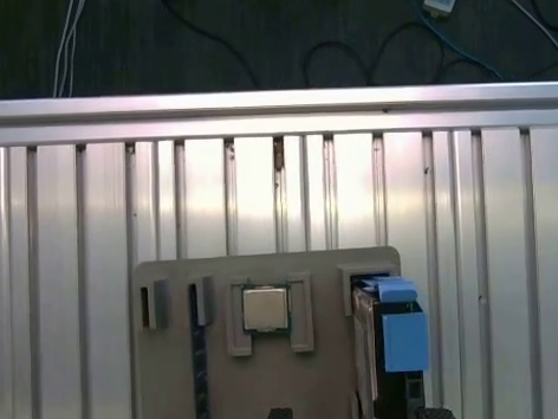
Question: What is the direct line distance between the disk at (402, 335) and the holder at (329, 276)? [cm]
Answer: approximately 15.6 cm

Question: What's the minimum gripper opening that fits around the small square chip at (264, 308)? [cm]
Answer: approximately 3.4 cm

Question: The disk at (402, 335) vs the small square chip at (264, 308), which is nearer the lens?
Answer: the disk

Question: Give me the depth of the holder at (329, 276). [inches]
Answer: approximately 14.3 in

